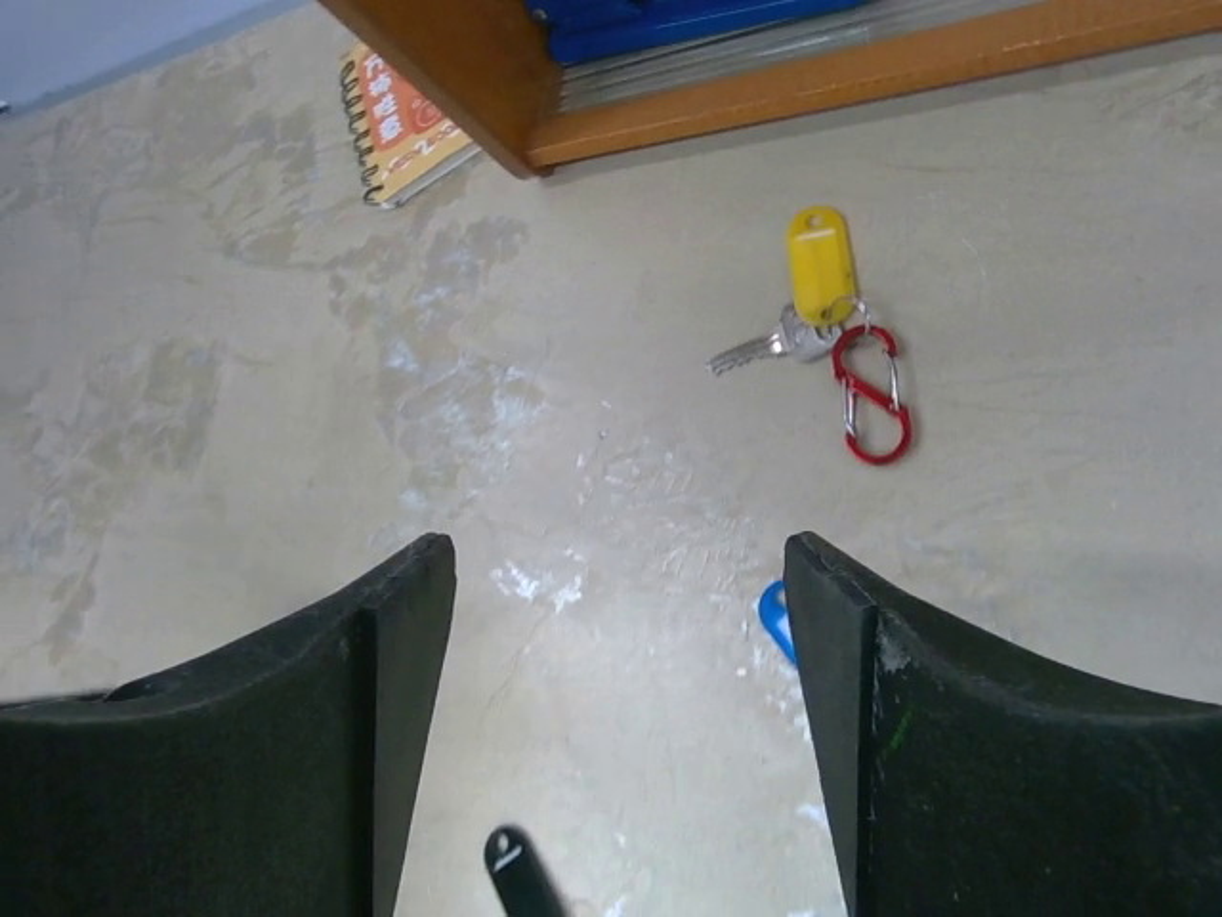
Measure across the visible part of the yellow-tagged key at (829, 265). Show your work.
True size ≈ 2.3 cm
Edges: (790, 271), (853, 262)
Size in pixels = √((853 - 790)² + (271 - 262)²) = 64 px
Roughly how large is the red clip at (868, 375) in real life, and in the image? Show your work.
True size ≈ 5.0 cm
Edges: (859, 325), (884, 462)
Size in pixels = √((884 - 859)² + (462 - 325)²) = 139 px
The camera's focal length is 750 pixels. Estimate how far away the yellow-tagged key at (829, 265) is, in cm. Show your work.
Depth = focal length · true size / size in pixels = 750 · 2.3 / 64 = 27.0 cm
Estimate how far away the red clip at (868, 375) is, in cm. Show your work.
Depth = focal length · true size / size in pixels = 750 · 5.0 / 139 = 27.0 cm
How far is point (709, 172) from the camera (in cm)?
31.4
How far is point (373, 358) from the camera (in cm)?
38.2
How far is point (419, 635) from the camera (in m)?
0.122
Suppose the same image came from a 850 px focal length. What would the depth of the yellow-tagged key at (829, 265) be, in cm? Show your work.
Depth = focal length · true size / size in pixels = 850 · 2.3 / 64 = 30.5 cm
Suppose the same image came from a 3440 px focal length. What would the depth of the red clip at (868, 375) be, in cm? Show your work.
Depth = focal length · true size / size in pixels = 3440 · 5.0 / 139 = 123.7 cm
